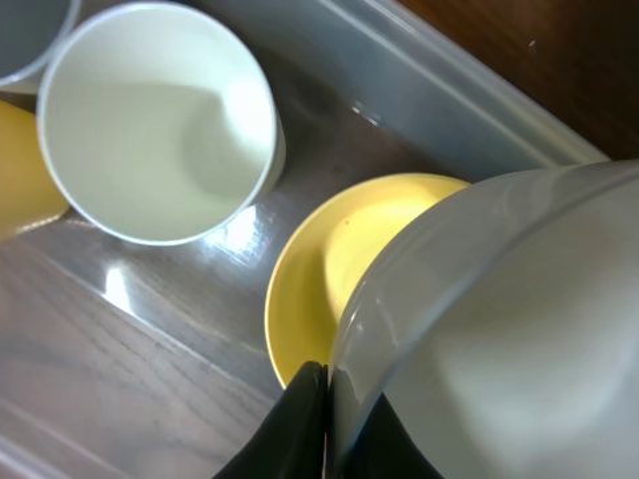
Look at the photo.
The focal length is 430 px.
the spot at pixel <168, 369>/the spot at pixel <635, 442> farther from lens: the spot at pixel <168, 369>
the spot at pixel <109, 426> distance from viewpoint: 24.8 cm
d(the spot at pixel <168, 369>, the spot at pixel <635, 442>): 21.4 cm
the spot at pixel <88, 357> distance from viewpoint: 24.4 cm
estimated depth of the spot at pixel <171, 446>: 24.8 cm
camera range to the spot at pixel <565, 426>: 13.4 cm
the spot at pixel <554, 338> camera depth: 13.3 cm
